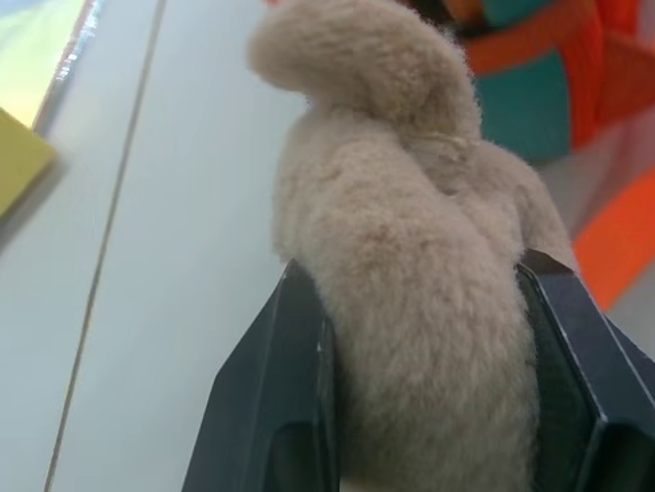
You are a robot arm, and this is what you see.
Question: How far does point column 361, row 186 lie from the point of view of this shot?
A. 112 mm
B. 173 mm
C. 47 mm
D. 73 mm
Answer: D. 73 mm

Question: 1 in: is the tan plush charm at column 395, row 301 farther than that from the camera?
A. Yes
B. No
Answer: A. Yes

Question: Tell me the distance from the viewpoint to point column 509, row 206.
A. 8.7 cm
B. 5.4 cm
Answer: A. 8.7 cm

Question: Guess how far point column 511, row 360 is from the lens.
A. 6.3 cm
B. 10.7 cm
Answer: A. 6.3 cm

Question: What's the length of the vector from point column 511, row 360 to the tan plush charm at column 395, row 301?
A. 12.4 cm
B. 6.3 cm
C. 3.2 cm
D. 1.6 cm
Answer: D. 1.6 cm

